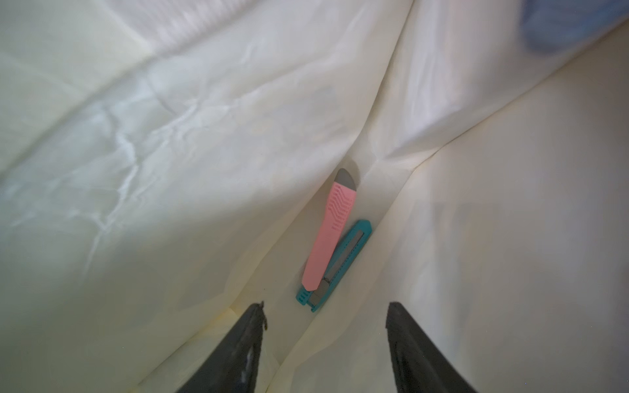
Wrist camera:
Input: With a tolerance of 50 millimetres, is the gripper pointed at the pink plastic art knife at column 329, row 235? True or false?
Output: false
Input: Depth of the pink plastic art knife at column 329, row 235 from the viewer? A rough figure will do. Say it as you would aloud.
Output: three hundred seventeen millimetres
